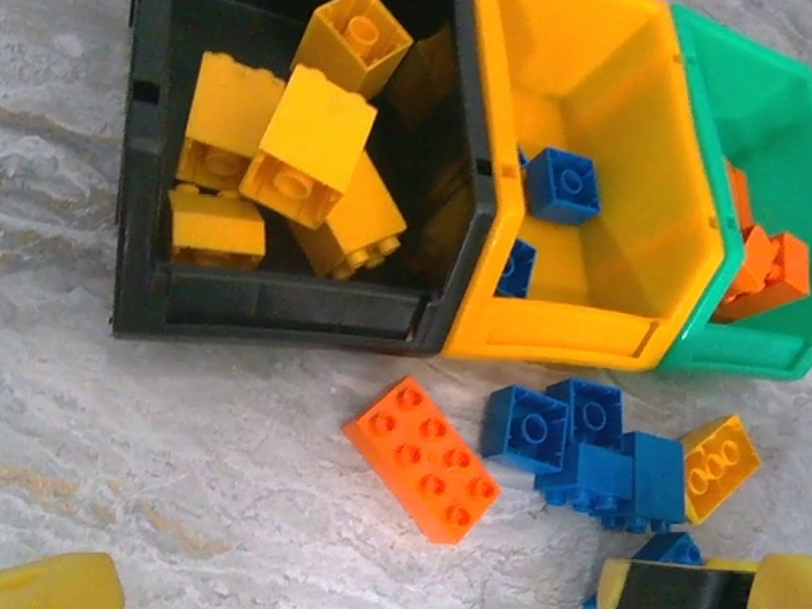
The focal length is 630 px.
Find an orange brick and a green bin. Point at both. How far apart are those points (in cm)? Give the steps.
Orange brick: at (422, 457), depth ≈ 24.7 cm
Green bin: at (780, 143), depth ≈ 37.6 cm
Offset in the image plane ≈ 27.2 cm
Depth offset = 37.6 − 24.7 = 12.9 cm
Distance = √(offset in the image plane² + depth offset²) = √(27.2² + 12.9²) = 30.1 cm
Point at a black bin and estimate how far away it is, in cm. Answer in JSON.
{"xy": [274, 307], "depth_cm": 22.0}
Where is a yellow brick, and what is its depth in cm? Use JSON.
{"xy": [719, 468], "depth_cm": 32.9}
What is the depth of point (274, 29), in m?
0.29
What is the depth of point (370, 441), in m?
0.24
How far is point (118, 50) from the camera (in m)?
0.26
